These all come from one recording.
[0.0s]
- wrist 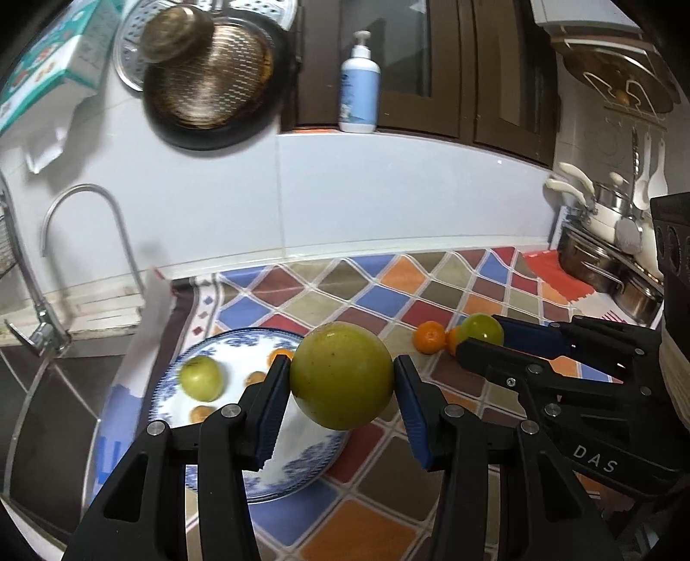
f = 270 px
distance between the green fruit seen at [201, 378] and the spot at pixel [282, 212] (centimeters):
27.9
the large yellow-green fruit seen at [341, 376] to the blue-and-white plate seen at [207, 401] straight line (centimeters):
21.5
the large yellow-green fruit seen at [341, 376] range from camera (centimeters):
10.1
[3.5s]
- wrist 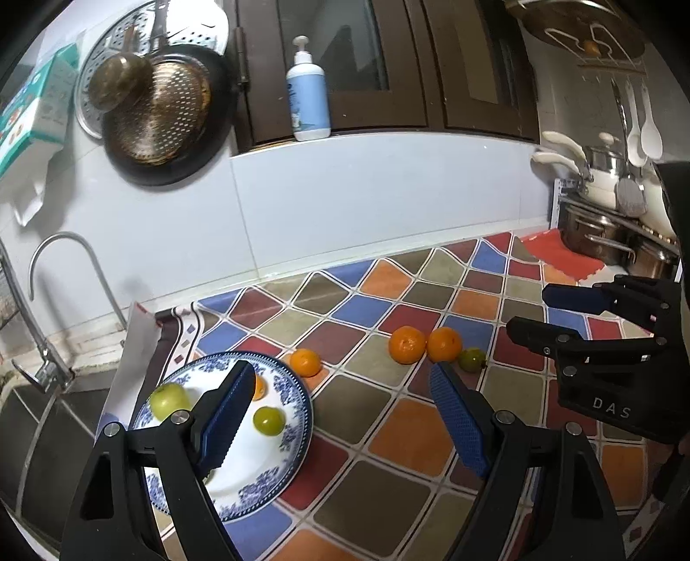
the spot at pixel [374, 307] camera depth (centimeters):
39.3
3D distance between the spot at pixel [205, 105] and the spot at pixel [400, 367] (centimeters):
41.3
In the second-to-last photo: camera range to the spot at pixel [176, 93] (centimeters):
21.9
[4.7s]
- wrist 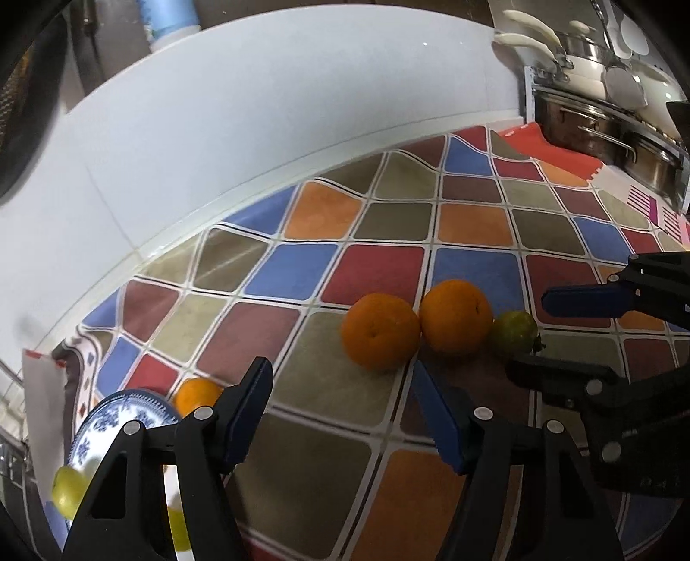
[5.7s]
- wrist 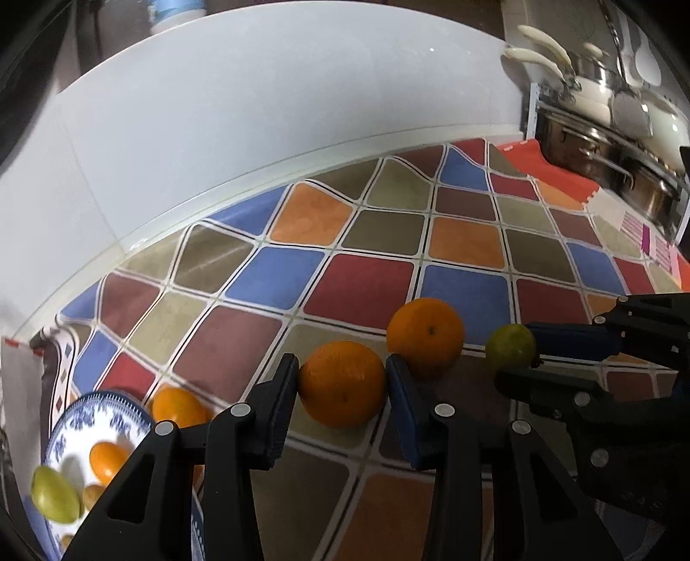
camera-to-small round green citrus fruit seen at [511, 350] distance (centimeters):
10.9
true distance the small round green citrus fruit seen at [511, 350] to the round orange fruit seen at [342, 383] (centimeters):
8.3
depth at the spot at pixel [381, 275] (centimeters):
20.2
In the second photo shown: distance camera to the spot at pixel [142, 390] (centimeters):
28.4
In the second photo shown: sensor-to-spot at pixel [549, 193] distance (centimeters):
51.1
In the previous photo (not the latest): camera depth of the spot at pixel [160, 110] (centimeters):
16.3
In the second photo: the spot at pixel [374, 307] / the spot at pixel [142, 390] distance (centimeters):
37.4
